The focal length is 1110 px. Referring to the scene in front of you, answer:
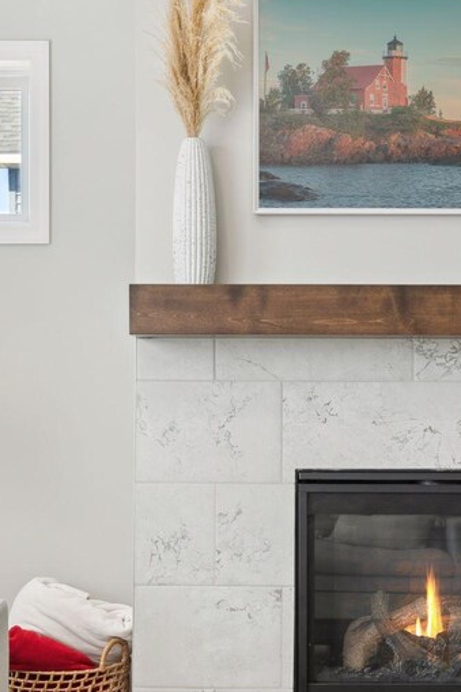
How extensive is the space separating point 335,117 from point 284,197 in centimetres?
29

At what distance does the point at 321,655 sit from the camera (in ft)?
10.9

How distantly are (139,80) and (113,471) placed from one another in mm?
1329

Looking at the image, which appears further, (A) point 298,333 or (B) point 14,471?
(B) point 14,471

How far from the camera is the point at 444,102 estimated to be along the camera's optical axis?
349 centimetres

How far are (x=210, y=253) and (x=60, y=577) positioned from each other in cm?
133

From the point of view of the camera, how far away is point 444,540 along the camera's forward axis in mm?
3349

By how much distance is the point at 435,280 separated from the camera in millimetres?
3418

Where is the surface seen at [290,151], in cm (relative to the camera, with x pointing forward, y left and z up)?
(346, -18, 59)

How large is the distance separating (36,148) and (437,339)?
1609 mm

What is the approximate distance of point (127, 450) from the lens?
391 cm

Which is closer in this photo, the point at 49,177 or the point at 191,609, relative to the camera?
the point at 191,609

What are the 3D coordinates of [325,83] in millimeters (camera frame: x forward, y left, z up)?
(3483, -294, 804)

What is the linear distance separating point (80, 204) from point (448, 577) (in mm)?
1802

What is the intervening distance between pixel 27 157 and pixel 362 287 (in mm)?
1464

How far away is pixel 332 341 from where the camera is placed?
132 inches

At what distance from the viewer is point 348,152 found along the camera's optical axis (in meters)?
3.46

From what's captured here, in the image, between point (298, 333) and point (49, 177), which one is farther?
point (49, 177)

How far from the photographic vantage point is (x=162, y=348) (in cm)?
337

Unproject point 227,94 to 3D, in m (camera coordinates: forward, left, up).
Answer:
(3.41, 0.01, 0.75)

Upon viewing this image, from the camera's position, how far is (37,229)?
156 inches
